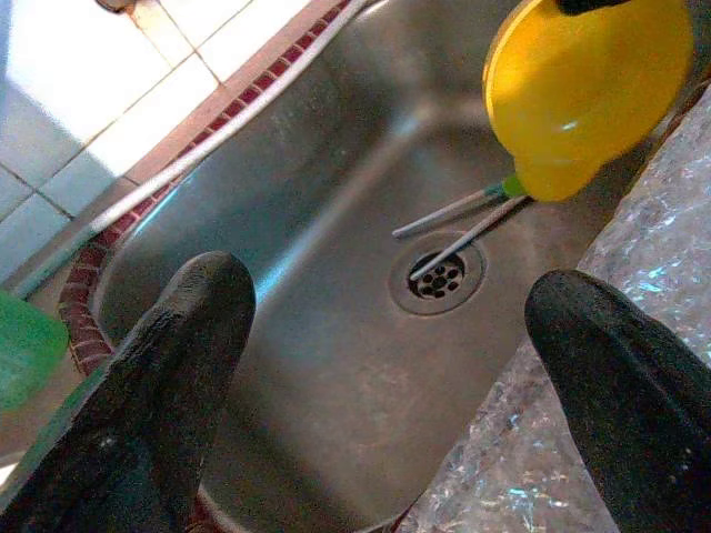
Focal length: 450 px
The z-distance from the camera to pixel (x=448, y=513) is 0.101 meters.
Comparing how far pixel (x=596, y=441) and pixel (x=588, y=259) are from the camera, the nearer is pixel (x=596, y=441).
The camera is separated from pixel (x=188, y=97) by 0.431 meters.
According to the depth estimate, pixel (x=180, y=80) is 0.423 meters from the camera.
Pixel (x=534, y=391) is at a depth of 0.108 meters.
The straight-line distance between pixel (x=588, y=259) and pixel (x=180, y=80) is 0.418 meters.
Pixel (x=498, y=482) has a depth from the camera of 0.100 meters.
